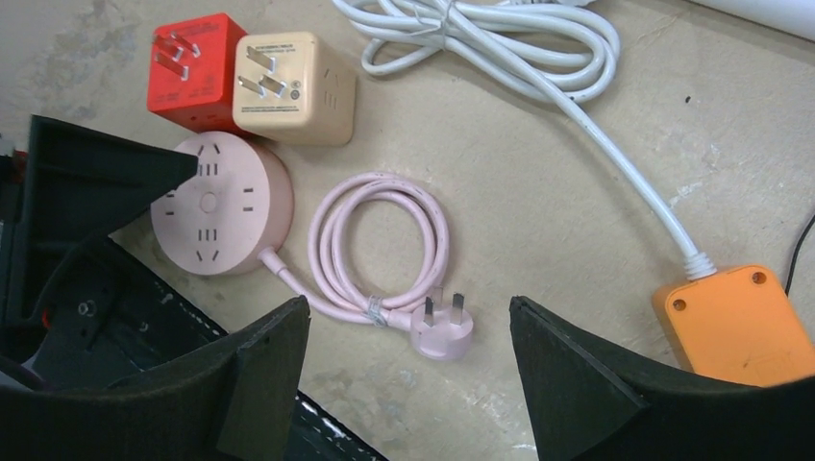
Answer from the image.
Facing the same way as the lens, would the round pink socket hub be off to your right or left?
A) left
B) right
A
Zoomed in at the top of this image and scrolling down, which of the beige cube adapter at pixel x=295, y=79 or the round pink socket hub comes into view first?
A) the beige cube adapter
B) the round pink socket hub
A
